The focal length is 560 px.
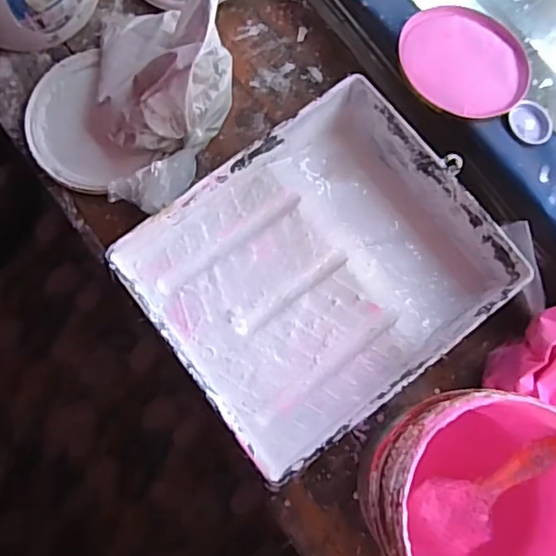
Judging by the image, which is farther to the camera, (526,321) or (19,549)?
(19,549)

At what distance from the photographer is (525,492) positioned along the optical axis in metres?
0.56

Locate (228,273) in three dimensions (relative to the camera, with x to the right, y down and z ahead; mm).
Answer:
(-53, -5, 605)

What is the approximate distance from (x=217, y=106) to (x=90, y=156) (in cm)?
16.3

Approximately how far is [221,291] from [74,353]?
88.7 cm

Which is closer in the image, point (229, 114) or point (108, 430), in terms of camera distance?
point (229, 114)

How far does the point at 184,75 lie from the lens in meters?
0.49

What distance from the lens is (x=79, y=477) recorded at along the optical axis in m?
1.31

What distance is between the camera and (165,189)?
22.41 inches

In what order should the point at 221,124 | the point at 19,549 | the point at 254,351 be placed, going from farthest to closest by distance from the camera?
the point at 19,549 > the point at 221,124 > the point at 254,351

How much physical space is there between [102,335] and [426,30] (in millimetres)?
1014

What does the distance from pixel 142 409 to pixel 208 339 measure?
2.602ft

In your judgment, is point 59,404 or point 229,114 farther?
point 59,404

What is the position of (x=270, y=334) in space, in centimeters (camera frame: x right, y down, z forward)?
(-0.8, 6.0, 59.2)

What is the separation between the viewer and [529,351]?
55.7cm

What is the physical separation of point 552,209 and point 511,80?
154 mm

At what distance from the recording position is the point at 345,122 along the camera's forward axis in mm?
668

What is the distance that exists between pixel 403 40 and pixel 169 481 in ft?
3.40

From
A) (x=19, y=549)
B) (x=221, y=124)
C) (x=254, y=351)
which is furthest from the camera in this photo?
(x=19, y=549)

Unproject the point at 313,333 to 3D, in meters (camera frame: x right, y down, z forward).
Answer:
(0.037, 0.058, 0.595)

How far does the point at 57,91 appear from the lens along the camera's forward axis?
674 millimetres

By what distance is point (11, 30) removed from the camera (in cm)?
65.5

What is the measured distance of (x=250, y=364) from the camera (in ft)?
1.91
